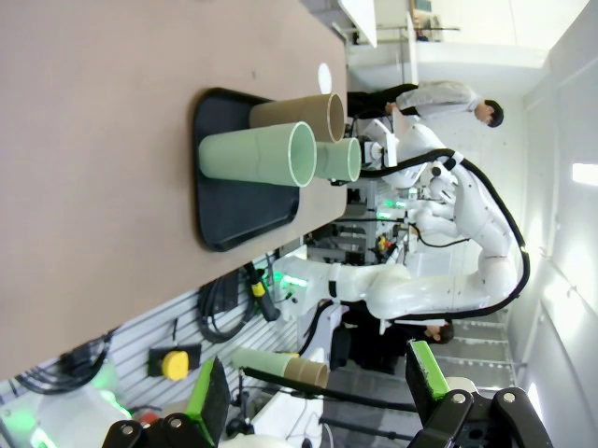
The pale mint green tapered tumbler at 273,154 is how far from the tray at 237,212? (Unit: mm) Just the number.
204
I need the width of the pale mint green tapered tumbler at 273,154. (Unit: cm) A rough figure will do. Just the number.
7
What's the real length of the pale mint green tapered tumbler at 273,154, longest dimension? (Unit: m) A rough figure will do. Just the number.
0.17
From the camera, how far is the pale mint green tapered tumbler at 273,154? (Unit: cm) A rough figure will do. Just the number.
42
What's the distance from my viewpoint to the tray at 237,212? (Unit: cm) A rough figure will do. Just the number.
59
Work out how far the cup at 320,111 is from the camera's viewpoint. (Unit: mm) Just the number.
530
